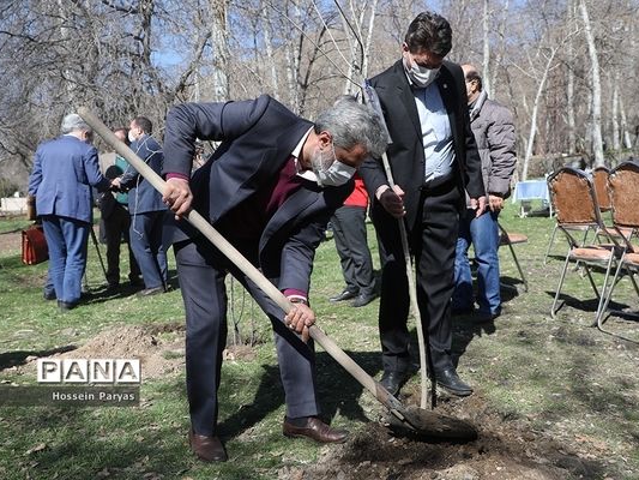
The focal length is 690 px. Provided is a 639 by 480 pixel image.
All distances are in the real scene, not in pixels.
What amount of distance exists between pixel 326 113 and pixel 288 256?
713 mm

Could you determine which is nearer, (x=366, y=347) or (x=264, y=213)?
(x=264, y=213)

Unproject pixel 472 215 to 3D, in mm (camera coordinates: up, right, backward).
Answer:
(201, 1254, -5621)

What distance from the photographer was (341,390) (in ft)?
13.4

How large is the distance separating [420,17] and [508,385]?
7.08 feet

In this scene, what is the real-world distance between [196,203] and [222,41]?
371 centimetres

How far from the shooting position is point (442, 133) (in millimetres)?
3946

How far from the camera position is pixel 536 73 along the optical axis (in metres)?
28.5

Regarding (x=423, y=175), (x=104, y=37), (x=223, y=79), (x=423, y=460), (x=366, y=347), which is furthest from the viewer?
(x=104, y=37)

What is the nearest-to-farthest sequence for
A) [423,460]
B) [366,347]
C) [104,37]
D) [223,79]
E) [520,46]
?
[423,460], [366,347], [223,79], [104,37], [520,46]

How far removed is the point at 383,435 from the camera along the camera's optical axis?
3.33m

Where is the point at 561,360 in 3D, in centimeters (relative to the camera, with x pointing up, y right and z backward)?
(-79, 158, -447)

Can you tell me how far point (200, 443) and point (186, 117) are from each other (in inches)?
59.8

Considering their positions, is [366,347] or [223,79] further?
[223,79]

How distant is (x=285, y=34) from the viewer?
51.3 ft

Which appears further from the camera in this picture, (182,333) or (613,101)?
(613,101)

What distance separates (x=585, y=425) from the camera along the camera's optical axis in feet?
11.4

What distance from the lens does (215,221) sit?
3.22 meters

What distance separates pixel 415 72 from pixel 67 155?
14.1 ft

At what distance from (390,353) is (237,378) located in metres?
1.03

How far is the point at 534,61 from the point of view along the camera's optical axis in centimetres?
3259

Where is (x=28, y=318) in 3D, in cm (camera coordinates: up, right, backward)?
(-75, -280, -668)

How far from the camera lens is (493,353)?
4.67 m
